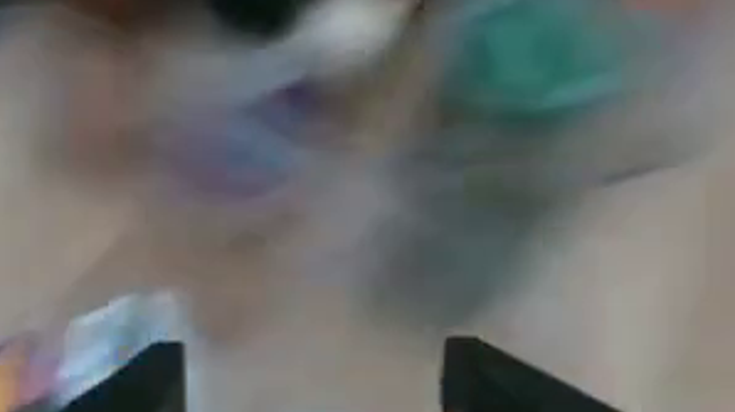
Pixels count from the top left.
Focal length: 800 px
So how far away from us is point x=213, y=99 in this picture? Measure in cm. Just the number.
23.4
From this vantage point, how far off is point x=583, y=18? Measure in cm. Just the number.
22.1
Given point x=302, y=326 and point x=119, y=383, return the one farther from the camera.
point x=302, y=326
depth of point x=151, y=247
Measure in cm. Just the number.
28.4
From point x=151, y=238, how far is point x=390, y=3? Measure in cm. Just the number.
12.4
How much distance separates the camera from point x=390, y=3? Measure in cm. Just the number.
30.3
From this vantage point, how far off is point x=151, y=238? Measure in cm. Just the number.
28.7
